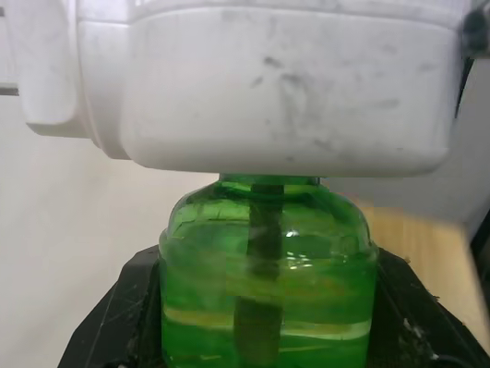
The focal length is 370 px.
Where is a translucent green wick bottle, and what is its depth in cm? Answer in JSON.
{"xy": [268, 263], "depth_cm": 6.3}
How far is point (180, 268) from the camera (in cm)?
6.7
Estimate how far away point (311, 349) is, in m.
0.066
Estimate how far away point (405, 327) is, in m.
0.061
